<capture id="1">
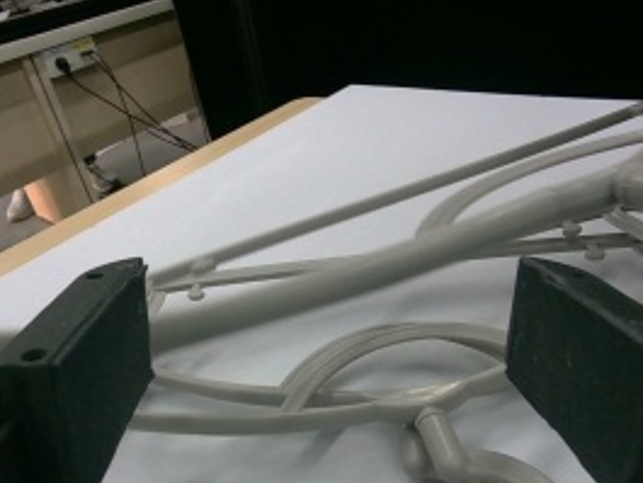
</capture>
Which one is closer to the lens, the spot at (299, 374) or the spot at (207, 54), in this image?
Checking the spot at (299, 374) against the spot at (207, 54), the one with less depth is the spot at (299, 374).
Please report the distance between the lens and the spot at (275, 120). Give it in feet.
Judging by eye, the spot at (275, 120) is 2.3 feet from the camera.
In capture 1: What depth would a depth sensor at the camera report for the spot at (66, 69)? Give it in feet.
Looking through the camera, the spot at (66, 69) is about 5.0 feet away.
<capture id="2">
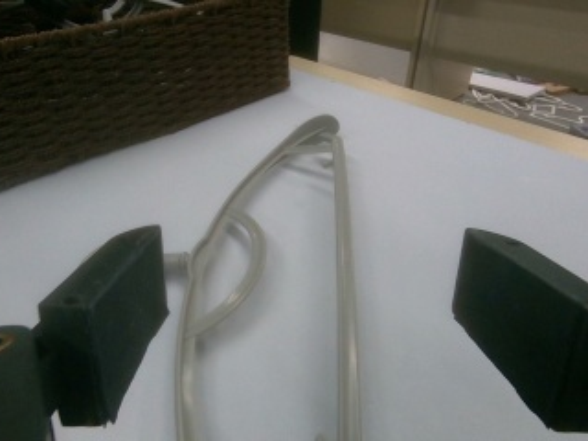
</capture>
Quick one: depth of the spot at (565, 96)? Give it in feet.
The range from the camera to the spot at (565, 96) is 7.2 feet.
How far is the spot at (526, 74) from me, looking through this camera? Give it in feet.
From where the picture was taken, the spot at (526, 74) is about 4.9 feet away.
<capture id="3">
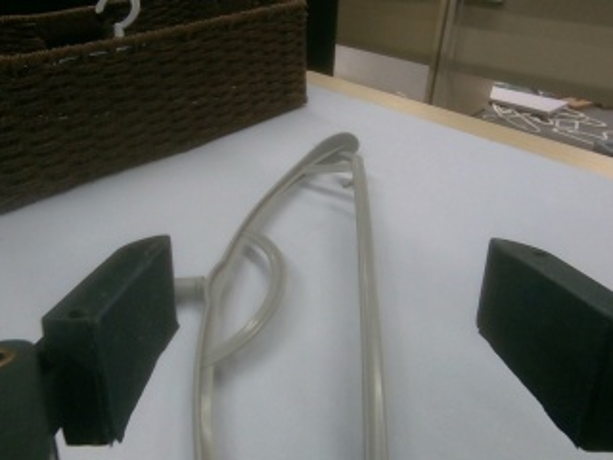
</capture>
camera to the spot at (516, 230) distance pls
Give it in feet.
The camera sees the spot at (516, 230) at a depth of 1.1 feet.
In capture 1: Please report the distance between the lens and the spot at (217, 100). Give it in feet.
The camera is separated from the spot at (217, 100) by 5.0 feet.
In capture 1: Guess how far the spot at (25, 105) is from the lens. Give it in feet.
The estimated depth of the spot at (25, 105) from the camera is 4.9 feet.
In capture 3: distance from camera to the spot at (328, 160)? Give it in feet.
The photo places the spot at (328, 160) at a depth of 1.3 feet.
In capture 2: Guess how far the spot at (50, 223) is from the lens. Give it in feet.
The distance between the lens and the spot at (50, 223) is 1.0 feet.
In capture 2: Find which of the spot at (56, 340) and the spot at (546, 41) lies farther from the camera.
From the camera's viewpoint, the farther of the spot at (56, 340) and the spot at (546, 41) is the spot at (546, 41).
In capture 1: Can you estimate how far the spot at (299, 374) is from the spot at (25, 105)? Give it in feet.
The spot at (25, 105) and the spot at (299, 374) are 5.2 feet apart.
